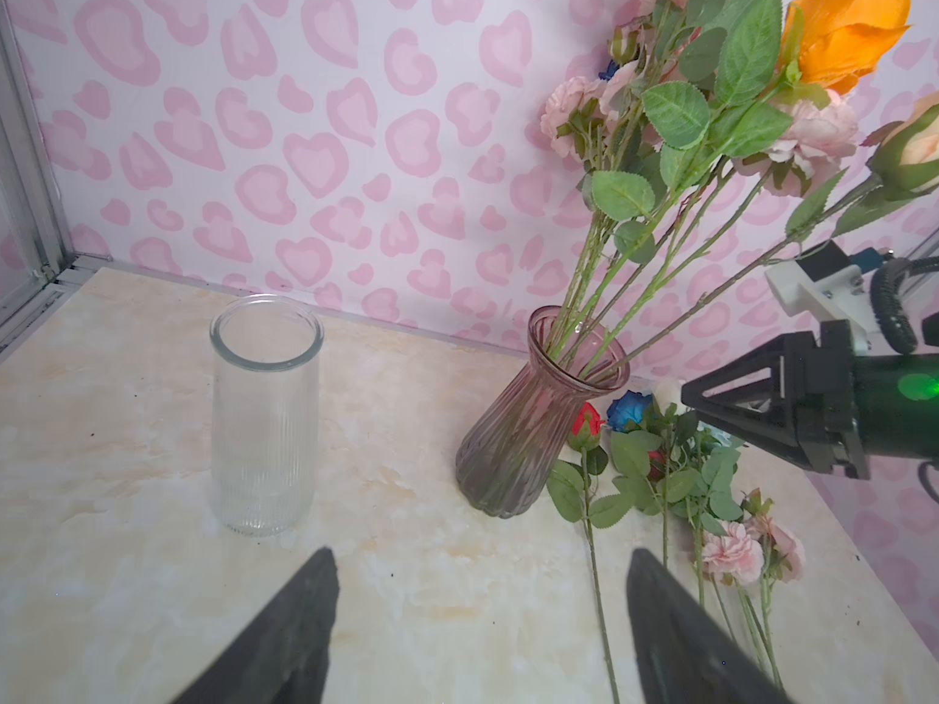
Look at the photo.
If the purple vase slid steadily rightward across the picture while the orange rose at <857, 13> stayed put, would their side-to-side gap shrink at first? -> Yes
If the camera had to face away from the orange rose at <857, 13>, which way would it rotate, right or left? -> Left
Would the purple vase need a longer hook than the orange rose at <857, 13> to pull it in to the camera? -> Yes
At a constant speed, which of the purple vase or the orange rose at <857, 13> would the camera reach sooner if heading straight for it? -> The orange rose
